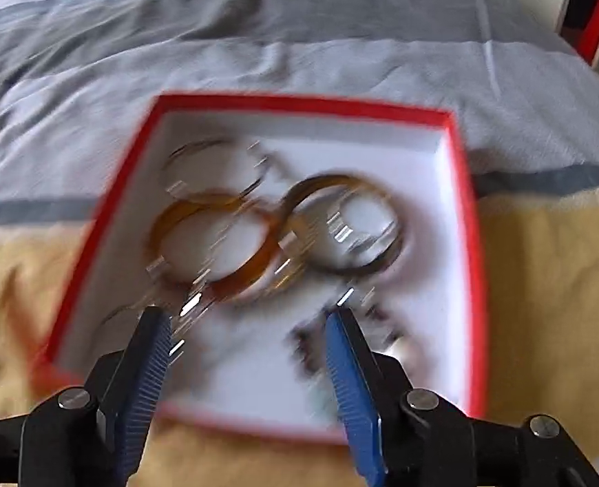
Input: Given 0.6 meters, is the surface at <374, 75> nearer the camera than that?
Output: yes
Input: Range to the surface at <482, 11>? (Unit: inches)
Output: It's roughly 16.6 inches from the lens.
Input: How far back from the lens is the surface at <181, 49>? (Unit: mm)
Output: 349 millimeters or so.
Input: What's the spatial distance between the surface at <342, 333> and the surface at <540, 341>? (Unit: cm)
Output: About 16.2 centimeters.
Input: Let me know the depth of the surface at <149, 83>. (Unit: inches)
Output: 13.2 inches, roughly.
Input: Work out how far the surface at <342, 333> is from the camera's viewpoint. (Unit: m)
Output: It's 0.107 meters away.
